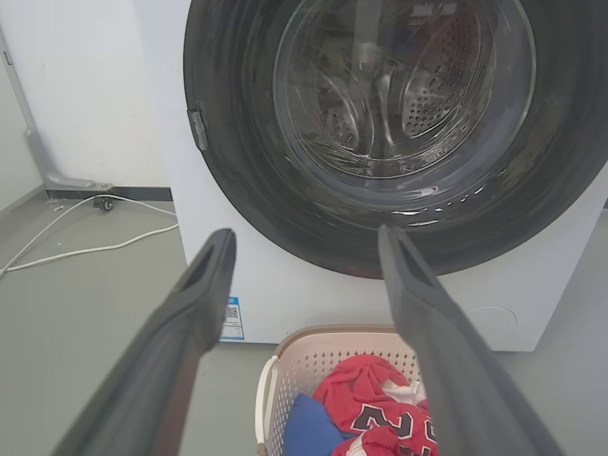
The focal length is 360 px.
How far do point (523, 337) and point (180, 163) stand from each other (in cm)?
64.0

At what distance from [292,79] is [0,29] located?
1026 mm

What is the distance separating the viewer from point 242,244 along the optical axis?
1.825ft

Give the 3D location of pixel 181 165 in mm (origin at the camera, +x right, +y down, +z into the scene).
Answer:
(-166, -85, 491)

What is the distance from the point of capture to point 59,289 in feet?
2.91

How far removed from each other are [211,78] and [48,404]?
62.5 centimetres

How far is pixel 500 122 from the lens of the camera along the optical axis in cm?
44.3

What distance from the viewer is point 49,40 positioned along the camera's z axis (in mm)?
966

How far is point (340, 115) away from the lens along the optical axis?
0.48 m

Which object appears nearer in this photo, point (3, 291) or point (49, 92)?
point (3, 291)

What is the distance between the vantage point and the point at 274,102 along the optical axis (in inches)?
17.44

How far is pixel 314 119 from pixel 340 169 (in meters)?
0.08

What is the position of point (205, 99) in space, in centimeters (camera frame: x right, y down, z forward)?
(-11.2, -14.6, 40.7)

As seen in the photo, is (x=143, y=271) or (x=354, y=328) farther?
(x=143, y=271)

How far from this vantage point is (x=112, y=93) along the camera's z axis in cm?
103.2

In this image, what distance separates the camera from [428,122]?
48.0 cm

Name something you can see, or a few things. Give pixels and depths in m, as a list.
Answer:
- door (415, 105): 0.469 m
- basket (312, 340): 0.555 m
